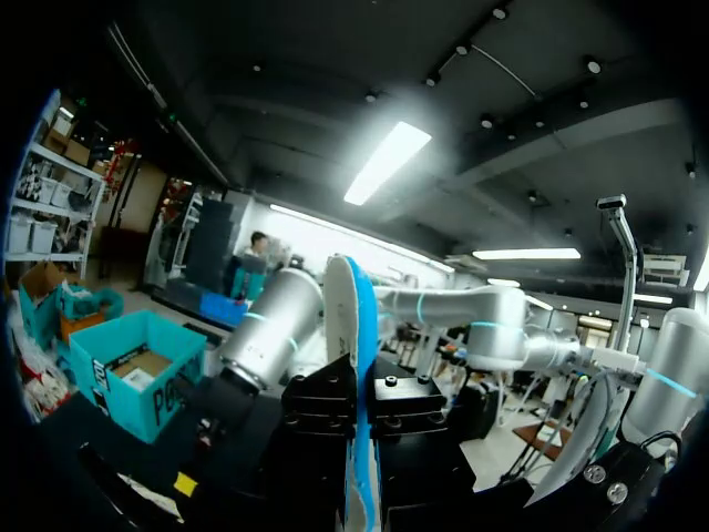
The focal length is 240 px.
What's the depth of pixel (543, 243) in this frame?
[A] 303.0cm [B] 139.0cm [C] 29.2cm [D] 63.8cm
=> A
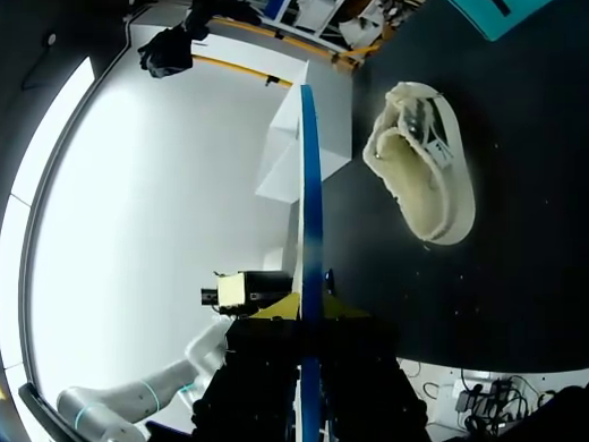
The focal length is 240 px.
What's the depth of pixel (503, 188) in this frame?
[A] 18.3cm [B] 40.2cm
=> A
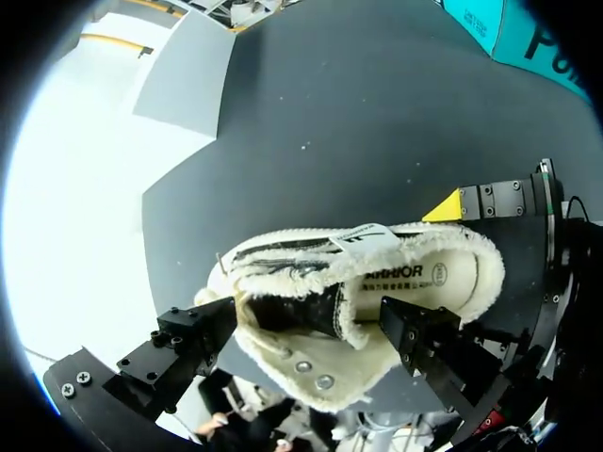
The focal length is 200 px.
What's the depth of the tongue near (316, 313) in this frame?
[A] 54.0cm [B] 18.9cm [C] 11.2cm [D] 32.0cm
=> C
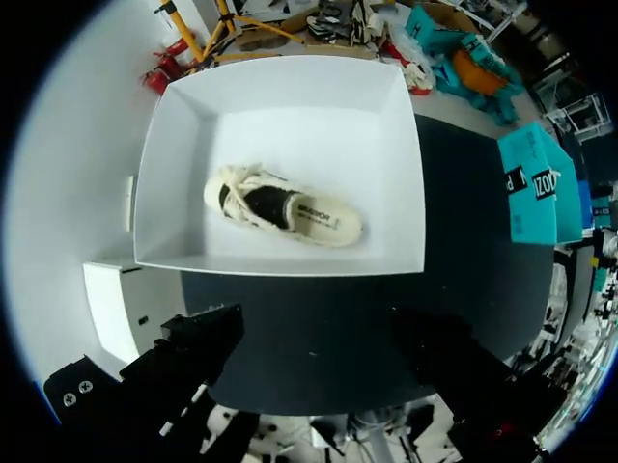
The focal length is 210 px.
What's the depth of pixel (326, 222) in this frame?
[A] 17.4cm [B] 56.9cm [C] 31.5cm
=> C
